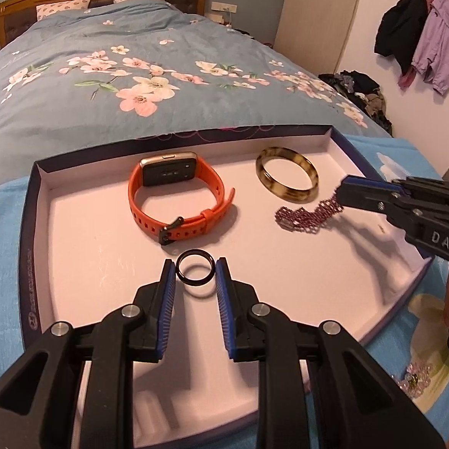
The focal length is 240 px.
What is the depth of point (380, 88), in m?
1.104
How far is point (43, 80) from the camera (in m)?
0.377
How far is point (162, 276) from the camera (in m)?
0.105
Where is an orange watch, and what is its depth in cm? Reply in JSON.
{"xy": [177, 167], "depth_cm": 16.9}
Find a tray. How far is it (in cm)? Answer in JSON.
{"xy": [86, 257], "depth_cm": 13.6}
